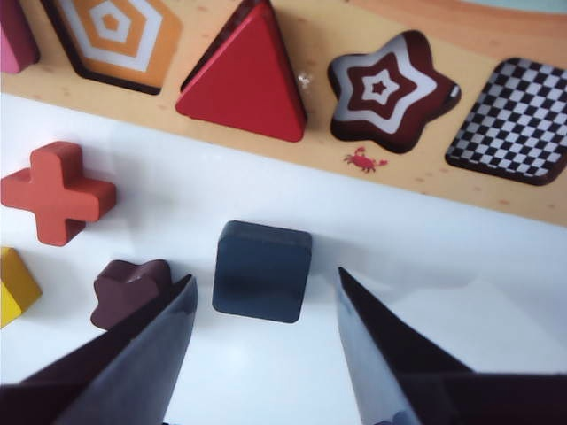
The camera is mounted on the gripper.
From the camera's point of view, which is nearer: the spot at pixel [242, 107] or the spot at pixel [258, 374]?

The spot at pixel [242, 107].

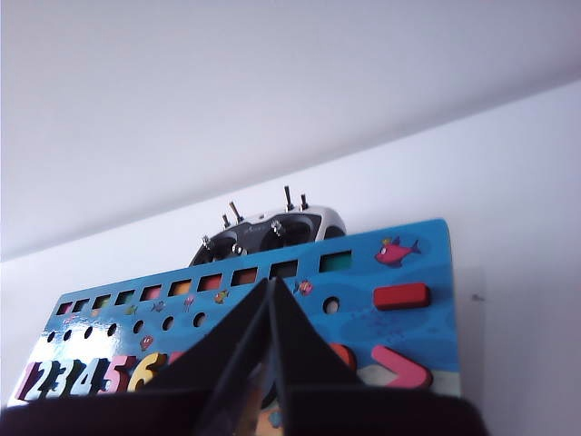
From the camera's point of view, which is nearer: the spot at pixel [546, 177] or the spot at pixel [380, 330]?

The spot at pixel [380, 330].

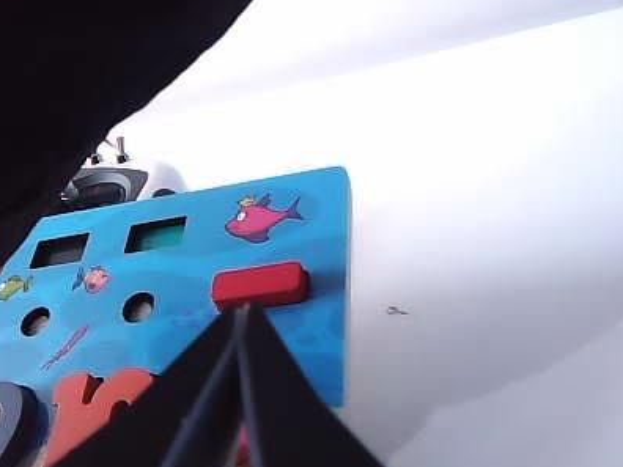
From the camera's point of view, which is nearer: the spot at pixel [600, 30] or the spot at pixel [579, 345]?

The spot at pixel [579, 345].

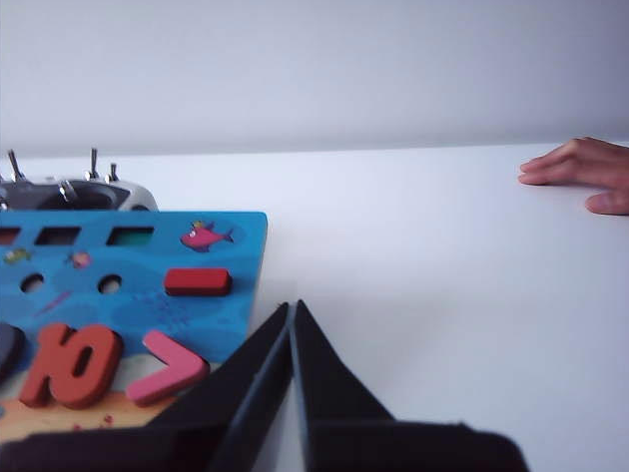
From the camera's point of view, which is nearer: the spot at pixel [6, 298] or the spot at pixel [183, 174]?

The spot at pixel [6, 298].

